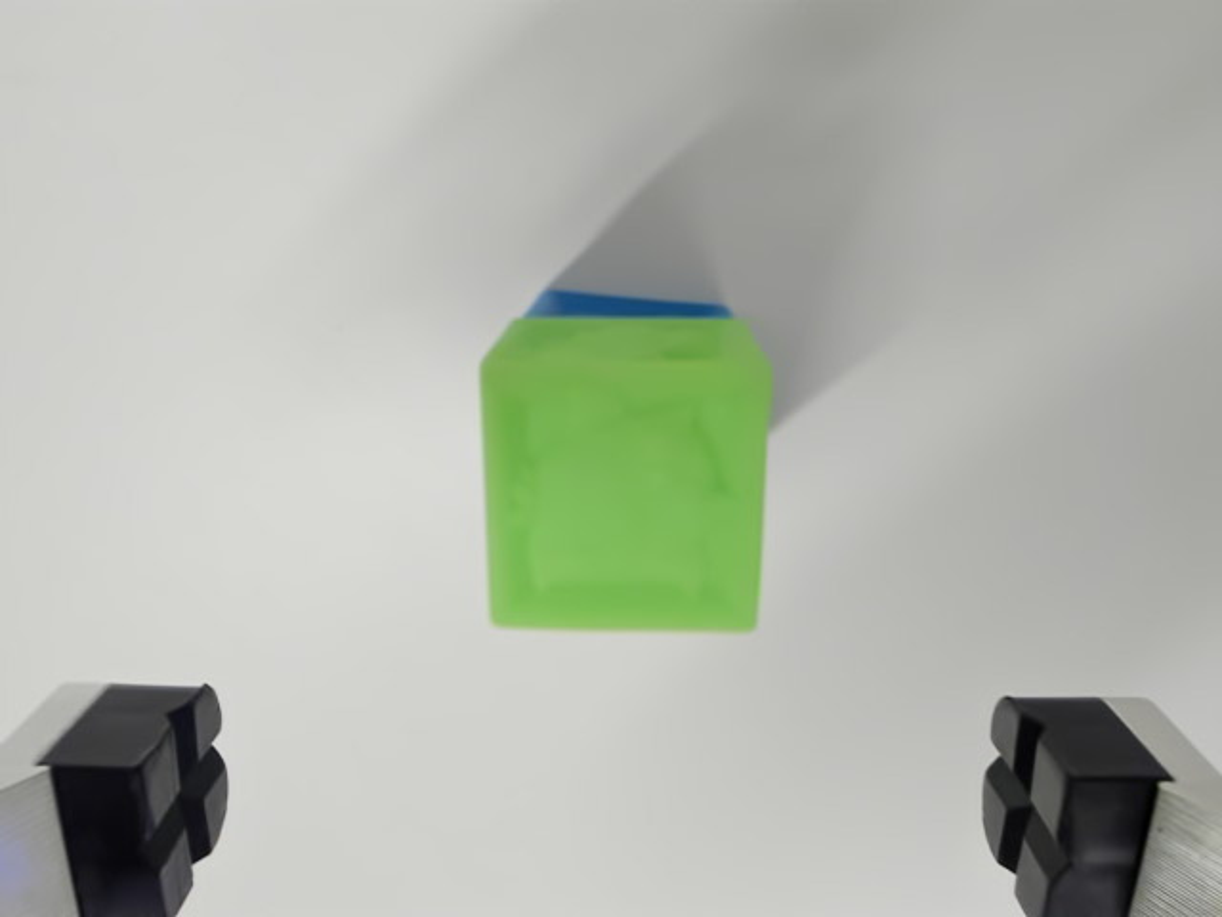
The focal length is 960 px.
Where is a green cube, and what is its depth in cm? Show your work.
Pixel: (625, 425)
Edge pixels: (486, 470), (765, 474)
Span in the image = √((765 − 486)² + (474 − 470)²) = 279 px
Physical span ≈ 5.2 cm
Depth = focal length × physical span / span in the image = 960 × 5.2 / 279 = 17.9 cm
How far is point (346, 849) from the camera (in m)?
0.330
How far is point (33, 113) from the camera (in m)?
0.260
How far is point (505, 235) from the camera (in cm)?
26.9
